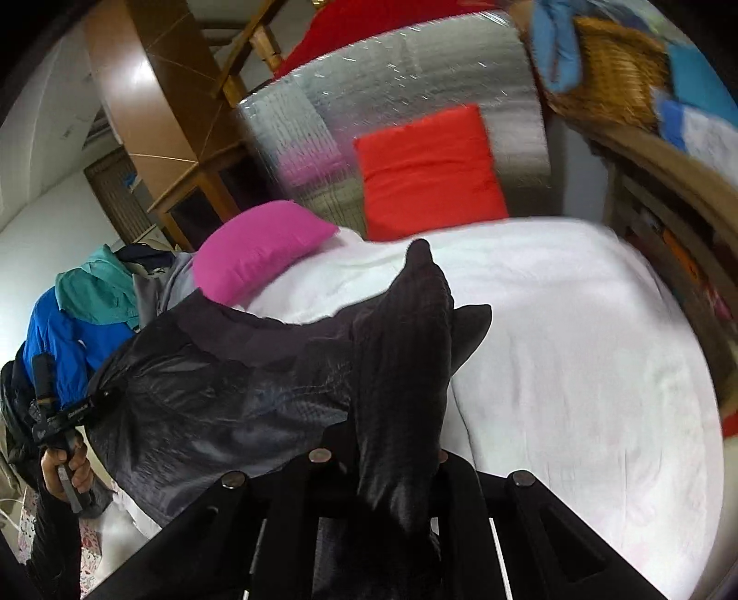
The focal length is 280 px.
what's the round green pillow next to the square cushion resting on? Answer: It's pink, not green; resting on the bed.
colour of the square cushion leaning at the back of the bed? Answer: Red
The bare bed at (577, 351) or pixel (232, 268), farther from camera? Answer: Between the bare bed at (577, 351) and pixel (232, 268), the object deeper in the scene is pixel (232, 268).
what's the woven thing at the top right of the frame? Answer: A wicker basket
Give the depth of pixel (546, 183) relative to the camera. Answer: The range from the camera to pixel (546, 183) is 64.6 cm.
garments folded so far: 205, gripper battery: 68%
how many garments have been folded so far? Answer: 205 garments
